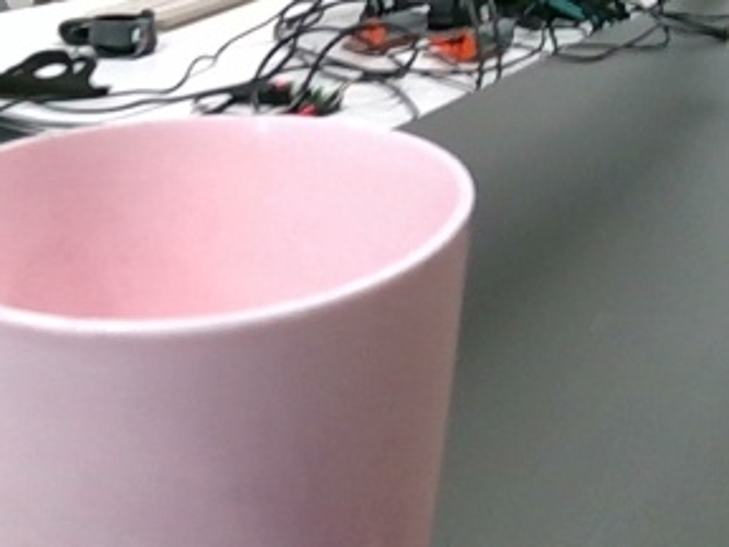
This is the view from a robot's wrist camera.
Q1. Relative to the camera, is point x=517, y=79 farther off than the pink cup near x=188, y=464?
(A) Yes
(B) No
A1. A

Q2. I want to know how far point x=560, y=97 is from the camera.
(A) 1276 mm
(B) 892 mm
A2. B

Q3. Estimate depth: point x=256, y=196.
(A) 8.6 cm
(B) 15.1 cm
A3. B

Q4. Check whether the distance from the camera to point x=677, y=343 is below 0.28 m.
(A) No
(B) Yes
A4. A

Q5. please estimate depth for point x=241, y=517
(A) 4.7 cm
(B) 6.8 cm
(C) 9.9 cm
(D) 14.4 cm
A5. C

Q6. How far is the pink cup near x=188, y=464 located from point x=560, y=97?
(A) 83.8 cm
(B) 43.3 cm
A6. A

